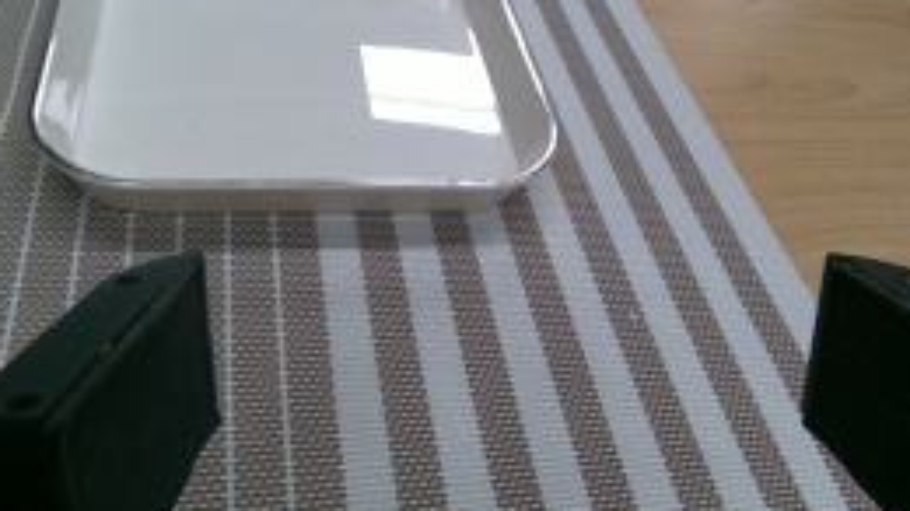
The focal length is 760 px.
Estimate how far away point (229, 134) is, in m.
0.236
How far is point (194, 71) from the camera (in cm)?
25.2
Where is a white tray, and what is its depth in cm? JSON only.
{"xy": [288, 68], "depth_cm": 26.3}
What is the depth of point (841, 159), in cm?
28.9
